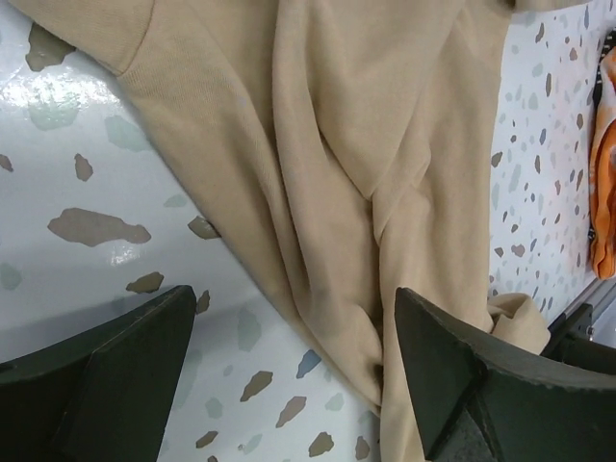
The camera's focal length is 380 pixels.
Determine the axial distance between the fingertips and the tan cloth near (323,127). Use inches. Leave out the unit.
2.6
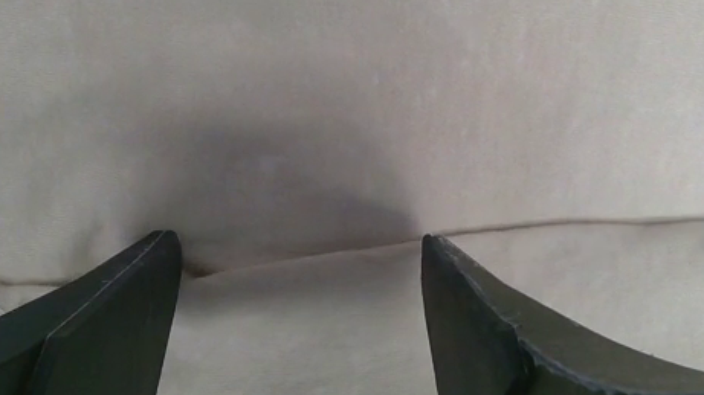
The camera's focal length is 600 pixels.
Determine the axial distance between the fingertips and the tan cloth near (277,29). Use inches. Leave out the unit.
1.2
